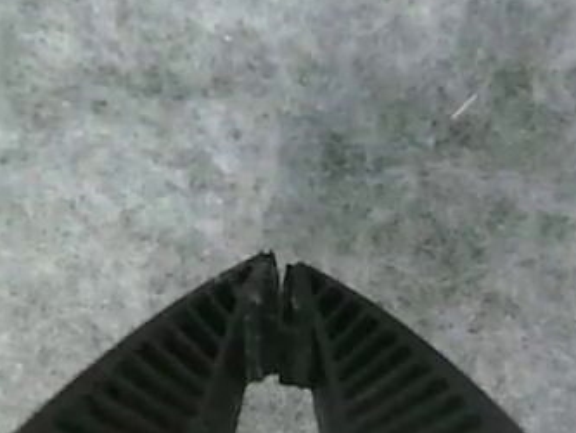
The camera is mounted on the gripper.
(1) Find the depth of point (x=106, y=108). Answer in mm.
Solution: about 125 millimeters
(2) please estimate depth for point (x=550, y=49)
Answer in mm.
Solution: about 122 millimeters
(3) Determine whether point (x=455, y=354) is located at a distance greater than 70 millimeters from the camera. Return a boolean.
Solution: true
